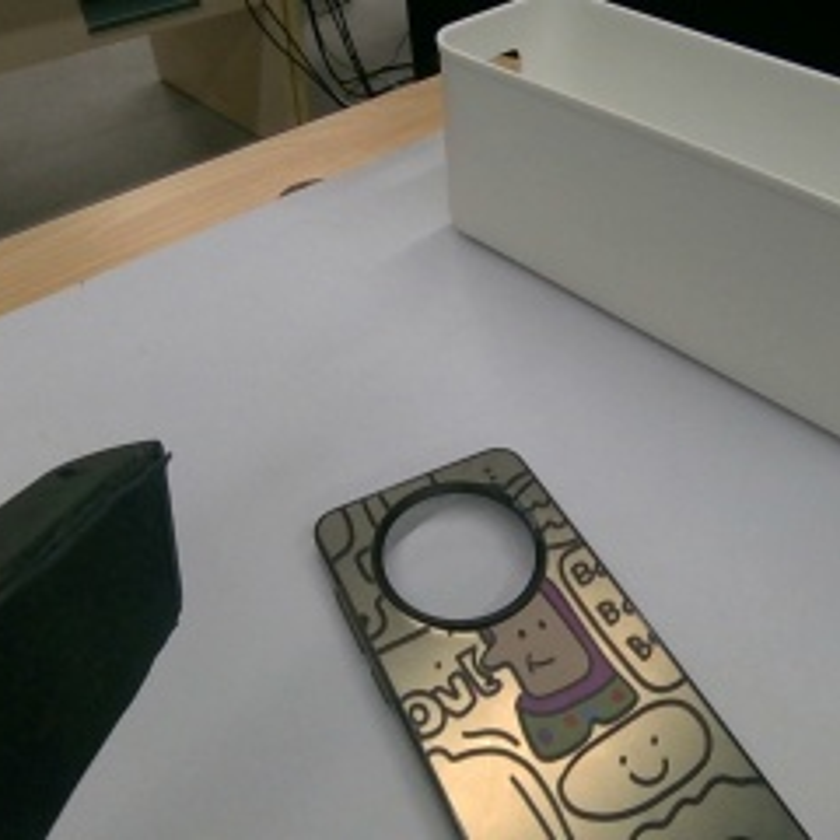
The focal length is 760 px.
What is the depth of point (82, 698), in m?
0.066
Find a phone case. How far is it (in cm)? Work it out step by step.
Pixel: (575, 743)
Endpoints: (434, 772), (642, 617)
Size in pixels = √((642 − 434)² + (772 − 617)²) = 259 px
True size ≈ 7.6 cm
Distance = focal length × true size / size in pixels = 760 × 7.6 / 259 = 22.3 cm
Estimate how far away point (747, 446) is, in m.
0.292
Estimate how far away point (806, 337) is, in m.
0.274
